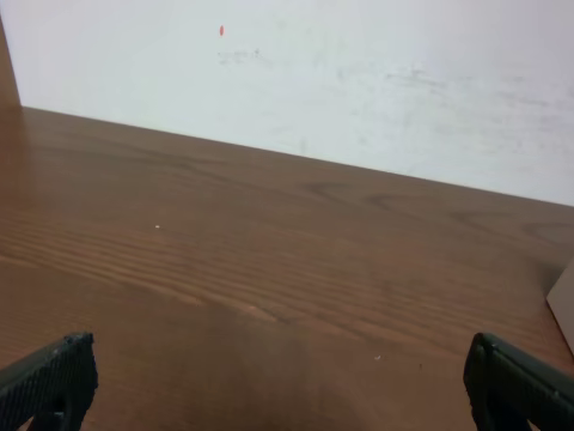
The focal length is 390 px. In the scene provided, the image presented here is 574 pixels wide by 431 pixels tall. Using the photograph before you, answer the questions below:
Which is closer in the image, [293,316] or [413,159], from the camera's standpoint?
[293,316]

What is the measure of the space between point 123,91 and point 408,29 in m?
0.43

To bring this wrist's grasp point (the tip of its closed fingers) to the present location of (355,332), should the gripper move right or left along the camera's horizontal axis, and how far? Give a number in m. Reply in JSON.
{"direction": "right", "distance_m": 0.061}

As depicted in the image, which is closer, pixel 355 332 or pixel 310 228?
pixel 355 332

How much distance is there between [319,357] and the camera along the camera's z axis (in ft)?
0.98

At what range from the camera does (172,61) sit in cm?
56.6

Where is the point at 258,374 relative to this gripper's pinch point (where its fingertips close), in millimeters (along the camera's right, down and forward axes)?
(-17, 81, 185)

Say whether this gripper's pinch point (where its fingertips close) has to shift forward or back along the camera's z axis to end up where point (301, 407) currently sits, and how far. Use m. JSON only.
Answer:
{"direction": "forward", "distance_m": 0.168}

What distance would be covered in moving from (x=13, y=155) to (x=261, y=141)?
0.34m

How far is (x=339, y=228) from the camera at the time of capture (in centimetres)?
45.8

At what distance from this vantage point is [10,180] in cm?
44.9

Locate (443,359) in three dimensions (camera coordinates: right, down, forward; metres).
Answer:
(0.125, 0.116, 0.314)

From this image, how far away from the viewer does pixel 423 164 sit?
0.59 metres

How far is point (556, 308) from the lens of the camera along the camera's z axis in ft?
1.23

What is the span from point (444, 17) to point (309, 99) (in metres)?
0.20

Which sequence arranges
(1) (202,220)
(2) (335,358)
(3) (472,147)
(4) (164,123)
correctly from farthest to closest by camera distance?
(4) (164,123) > (3) (472,147) > (1) (202,220) > (2) (335,358)

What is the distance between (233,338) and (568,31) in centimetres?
53.2

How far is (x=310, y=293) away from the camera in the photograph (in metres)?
0.36

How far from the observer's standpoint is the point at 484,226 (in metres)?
0.51

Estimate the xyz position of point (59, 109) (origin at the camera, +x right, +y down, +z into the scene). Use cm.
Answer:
(-38.1, -17.7, 63.3)

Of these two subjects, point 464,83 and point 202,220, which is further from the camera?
point 464,83

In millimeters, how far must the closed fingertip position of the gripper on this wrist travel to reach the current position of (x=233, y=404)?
190

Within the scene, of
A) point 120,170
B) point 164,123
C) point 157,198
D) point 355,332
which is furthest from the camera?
point 164,123

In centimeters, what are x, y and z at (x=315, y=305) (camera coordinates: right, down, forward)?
(2.5, 8.0, 34.5)

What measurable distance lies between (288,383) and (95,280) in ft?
0.62

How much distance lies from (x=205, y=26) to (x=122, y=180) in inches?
9.53

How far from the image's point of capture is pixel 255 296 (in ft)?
1.13
